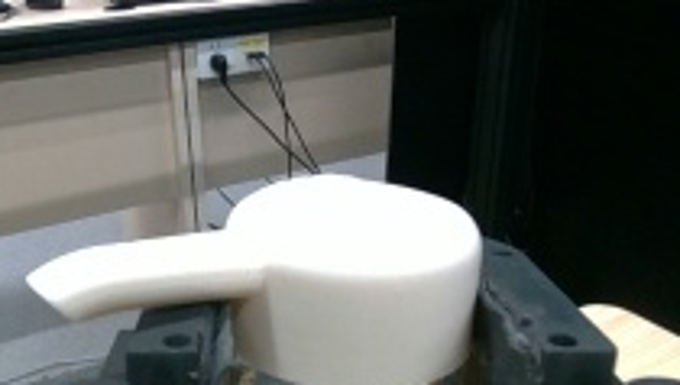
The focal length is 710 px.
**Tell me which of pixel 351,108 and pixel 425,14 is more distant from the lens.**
pixel 351,108

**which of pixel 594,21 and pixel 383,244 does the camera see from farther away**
pixel 594,21

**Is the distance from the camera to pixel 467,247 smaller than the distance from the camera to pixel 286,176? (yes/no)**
yes

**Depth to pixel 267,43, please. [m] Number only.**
1.55

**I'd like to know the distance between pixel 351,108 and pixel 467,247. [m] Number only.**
1.68

